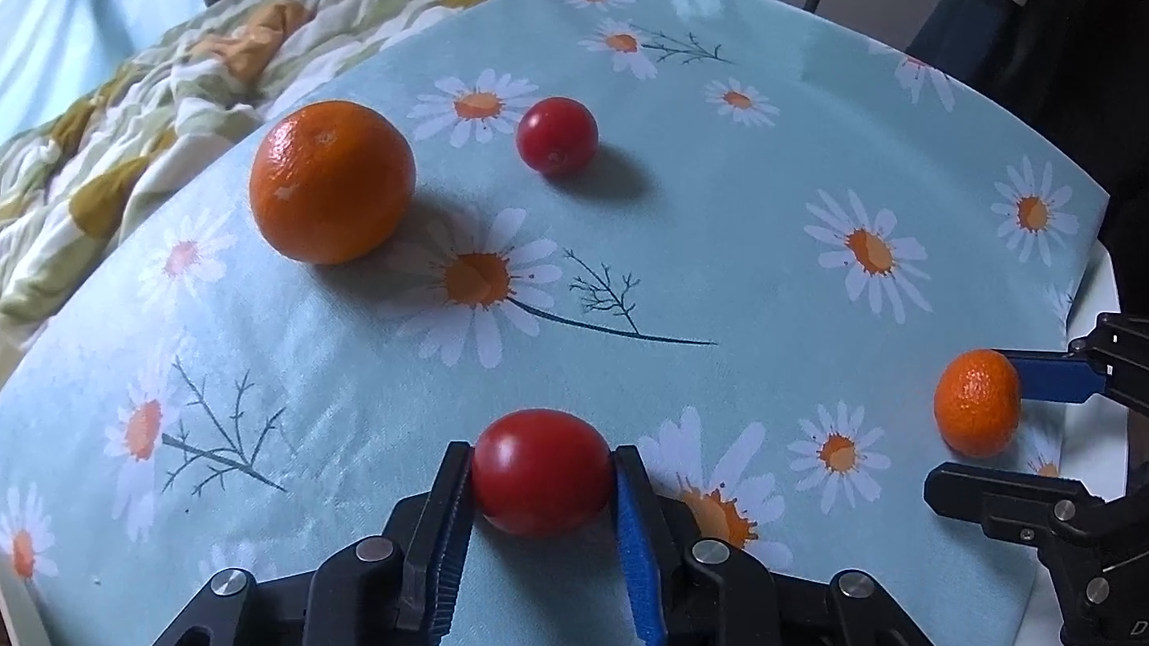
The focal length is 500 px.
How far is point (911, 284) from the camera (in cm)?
15.9
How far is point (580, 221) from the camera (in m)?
0.170
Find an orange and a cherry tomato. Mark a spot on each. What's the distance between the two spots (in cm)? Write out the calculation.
Orange: at (330, 180), depth ≈ 13.1 cm
Cherry tomato: at (540, 465), depth ≈ 10.2 cm
Gap in the image plane ≈ 9.5 cm
Depth gap = 13.1 - 10.2 = 2.9 cm
Straight-line distance = sqrt(gap in the image plane^2 + depth gap^2) = sqrt(9.5^2 + 2.9^2) = 9.9 cm
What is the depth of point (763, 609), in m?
0.062
